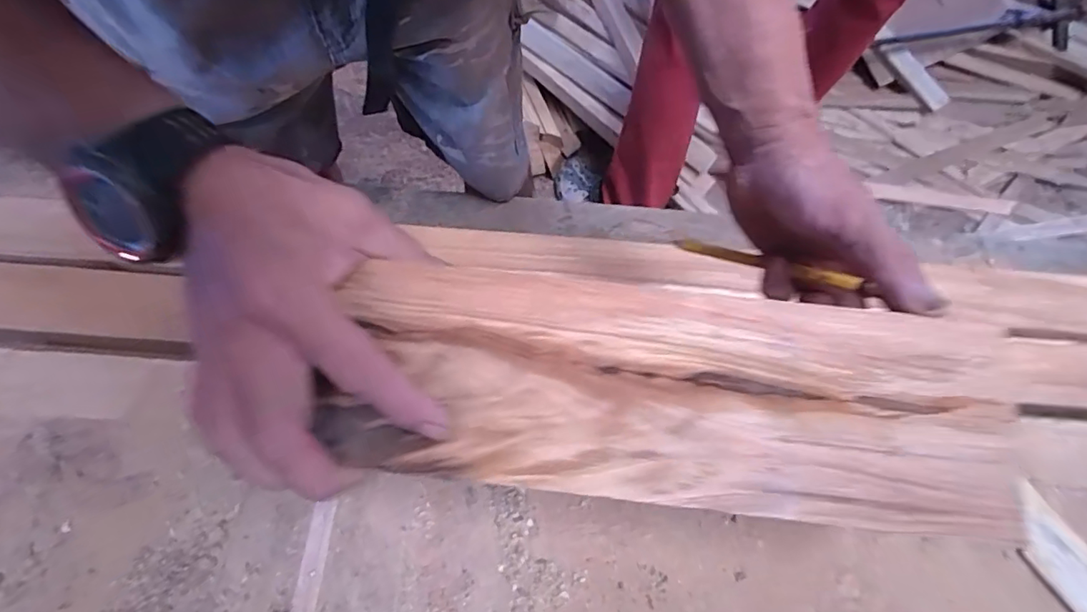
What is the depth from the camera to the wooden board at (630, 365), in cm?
25.4
